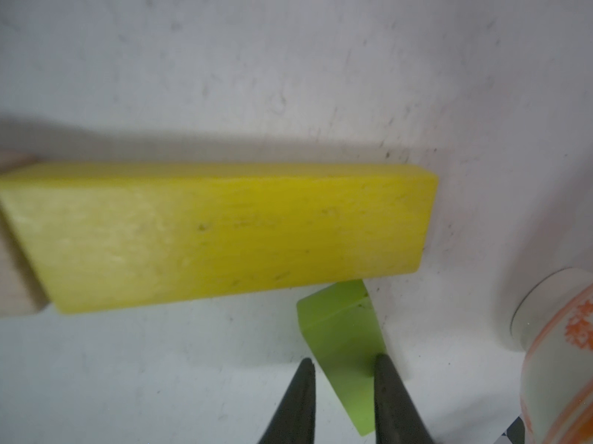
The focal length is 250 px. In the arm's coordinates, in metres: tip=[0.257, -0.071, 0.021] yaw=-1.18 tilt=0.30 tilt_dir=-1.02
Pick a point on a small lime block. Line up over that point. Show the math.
Small lime block: pixel (336, 319)
Going straight down, the gripper lands at: (339, 374)
Offset right in the image ≈ -0.003 m
Offset up in the image ≈ 0.029 m
Image right, in the arm's axes = (cos(yaw), sin(yaw)) = (cos(-1.18), sin(-1.18)) = (0.381, -0.925)
Image up, in the arm's axes = (-sin(yaw), cos(yaw)) = (0.925, 0.381)
Move = offset right × image right + offset up × image up = -0.003 × (0.381, -0.925) + 0.029 × (0.925, 0.381) = (0.026, 0.014) m
Goal = tip + move = (0.257, -0.071) + (0.026, 0.014) = (0.283, -0.057) m
Length of the move = √(0.026² + 0.014²) = 0.030 m
Lined up before moving (within 0.02 m)? 0.030 ≥ 0.02, so no
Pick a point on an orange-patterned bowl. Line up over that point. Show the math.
Orange-patterned bowl: pixel (590, 346)
Going straight down, the gripper lands at: (339, 374)
Offset right in the image ≈ 0.081 m
Offset up in the image ≈ 0.018 m
Image right, in the arm's axes = (cos(yaw), sin(yaw)) = (cos(-1.18), sin(-1.18)) = (0.381, -0.925)
Image up, in the arm's axes = (-sin(yaw), cos(yaw)) = (0.925, 0.381)
Move = offset right × image right + offset up × image up = 0.081 × (0.381, -0.925) + 0.018 × (0.925, 0.381) = (0.048, -0.068) m
Goal = tip + move = (0.257, -0.071) + (0.048, -0.068) = (0.305, -0.139) m
Length of the move = √(0.048² + (-0.068)²) = 0.083 m
Lined up before moving (within 0.02 m)? 0.083 ≥ 0.02, so no
